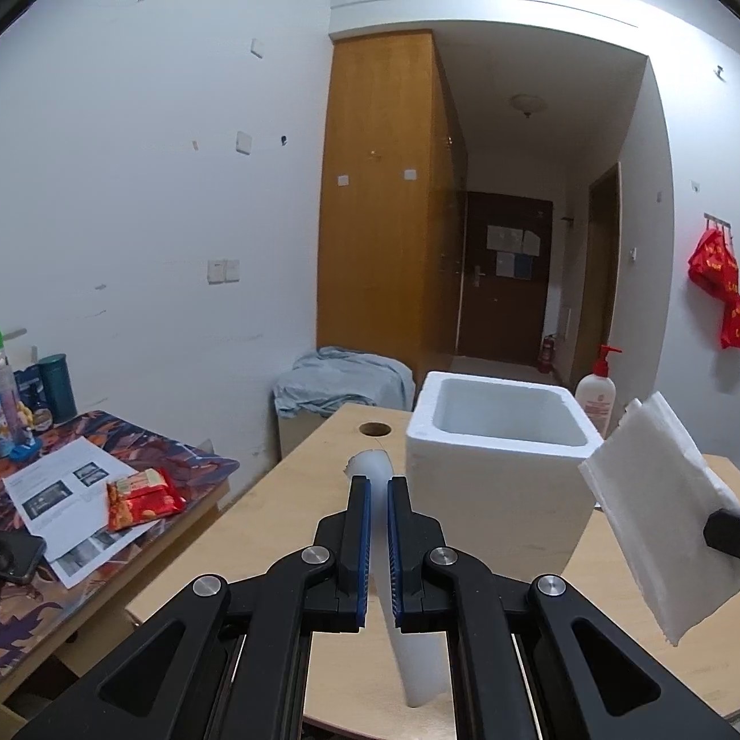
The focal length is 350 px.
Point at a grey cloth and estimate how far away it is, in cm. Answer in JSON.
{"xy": [325, 378], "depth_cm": 161.6}
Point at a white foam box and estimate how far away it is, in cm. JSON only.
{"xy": [496, 451], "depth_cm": 25.2}
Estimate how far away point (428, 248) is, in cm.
171.8
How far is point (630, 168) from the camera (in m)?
1.442
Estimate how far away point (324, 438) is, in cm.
60.2
